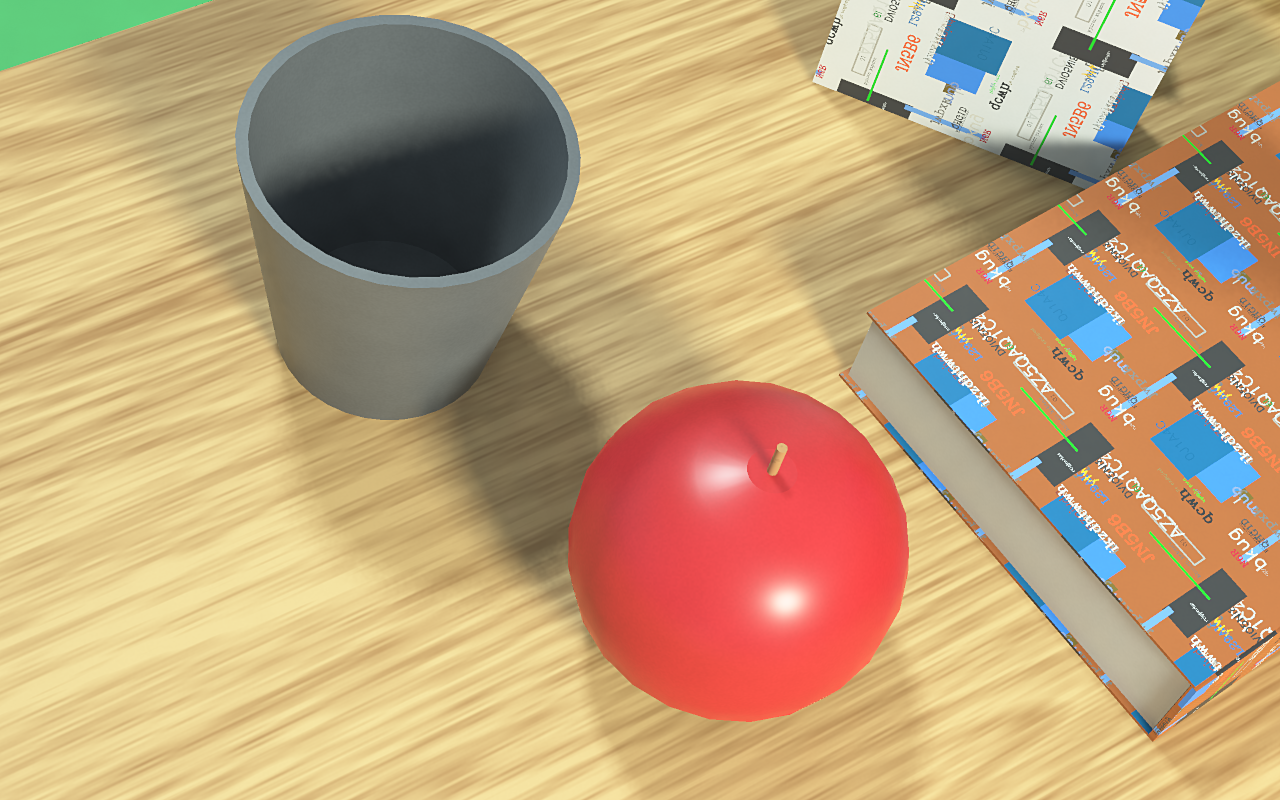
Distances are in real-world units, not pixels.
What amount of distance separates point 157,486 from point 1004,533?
0.22 m

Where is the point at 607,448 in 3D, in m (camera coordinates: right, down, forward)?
(-0.008, 0.011, 0.546)

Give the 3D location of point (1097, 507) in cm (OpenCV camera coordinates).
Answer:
(11.6, 2.7, 58.8)

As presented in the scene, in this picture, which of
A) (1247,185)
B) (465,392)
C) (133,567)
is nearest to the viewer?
(133,567)

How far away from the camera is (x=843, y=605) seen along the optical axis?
523 millimetres

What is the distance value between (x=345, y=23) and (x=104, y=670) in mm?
168

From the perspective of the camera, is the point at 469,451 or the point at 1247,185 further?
the point at 1247,185

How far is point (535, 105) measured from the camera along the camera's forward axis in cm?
57.2

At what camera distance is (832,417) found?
0.54 m

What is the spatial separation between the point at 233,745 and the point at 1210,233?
11.87 inches

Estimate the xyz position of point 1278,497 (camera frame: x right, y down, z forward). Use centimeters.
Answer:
(16.6, 2.5, 59.9)

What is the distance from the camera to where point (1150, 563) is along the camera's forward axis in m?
0.58

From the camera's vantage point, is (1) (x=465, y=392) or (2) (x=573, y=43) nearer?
(1) (x=465, y=392)

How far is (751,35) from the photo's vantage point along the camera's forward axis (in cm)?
69.6

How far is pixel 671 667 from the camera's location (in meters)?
0.53

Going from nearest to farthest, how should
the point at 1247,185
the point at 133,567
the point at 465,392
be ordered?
the point at 133,567 → the point at 465,392 → the point at 1247,185

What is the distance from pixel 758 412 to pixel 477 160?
11.4 centimetres

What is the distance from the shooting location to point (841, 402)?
0.63 m

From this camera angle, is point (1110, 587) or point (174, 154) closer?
point (1110, 587)

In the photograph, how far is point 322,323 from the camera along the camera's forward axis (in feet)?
1.83

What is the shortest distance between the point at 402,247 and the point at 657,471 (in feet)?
0.44

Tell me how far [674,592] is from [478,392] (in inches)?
4.53

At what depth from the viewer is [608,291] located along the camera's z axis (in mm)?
636
